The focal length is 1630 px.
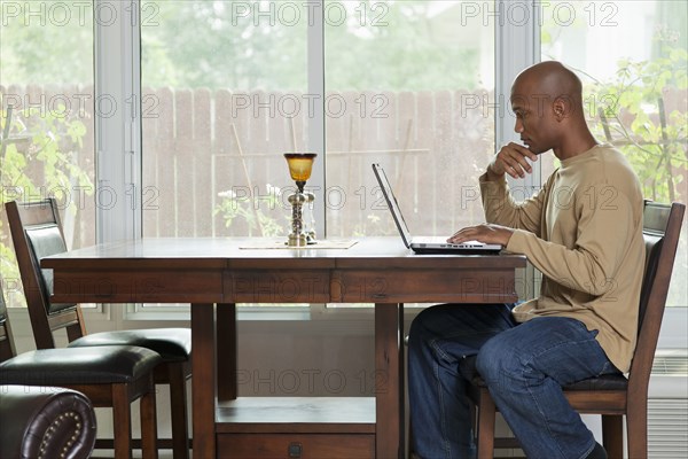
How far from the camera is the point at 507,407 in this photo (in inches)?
164

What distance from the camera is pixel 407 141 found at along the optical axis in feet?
19.4

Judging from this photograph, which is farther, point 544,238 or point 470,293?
point 544,238

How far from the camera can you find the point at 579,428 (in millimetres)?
4146

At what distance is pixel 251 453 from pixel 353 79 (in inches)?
72.0

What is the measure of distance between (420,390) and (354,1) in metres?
1.74

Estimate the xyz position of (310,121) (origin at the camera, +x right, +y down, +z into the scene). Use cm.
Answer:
(-12, -39, 589)

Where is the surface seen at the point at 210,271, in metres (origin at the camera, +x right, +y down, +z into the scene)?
(-0.34, 0.11, 4.11)

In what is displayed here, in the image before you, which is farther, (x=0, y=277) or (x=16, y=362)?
(x=0, y=277)

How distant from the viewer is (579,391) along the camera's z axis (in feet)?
13.8

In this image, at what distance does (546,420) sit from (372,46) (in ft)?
6.98

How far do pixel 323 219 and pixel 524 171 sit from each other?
1.06 m

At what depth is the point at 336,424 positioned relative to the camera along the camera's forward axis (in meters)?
4.48

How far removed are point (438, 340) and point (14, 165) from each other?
6.77 ft

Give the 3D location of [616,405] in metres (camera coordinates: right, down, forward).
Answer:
(0.70, 0.45, 4.21)

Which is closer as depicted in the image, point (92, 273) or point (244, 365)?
point (92, 273)

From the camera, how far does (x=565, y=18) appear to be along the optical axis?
5775 millimetres

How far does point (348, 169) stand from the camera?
5.93 metres

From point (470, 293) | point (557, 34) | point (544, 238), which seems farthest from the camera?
point (557, 34)

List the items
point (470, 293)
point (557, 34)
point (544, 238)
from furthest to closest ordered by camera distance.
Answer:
point (557, 34)
point (544, 238)
point (470, 293)

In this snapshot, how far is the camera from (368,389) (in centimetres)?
590

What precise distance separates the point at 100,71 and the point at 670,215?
249cm

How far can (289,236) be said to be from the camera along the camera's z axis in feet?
16.0
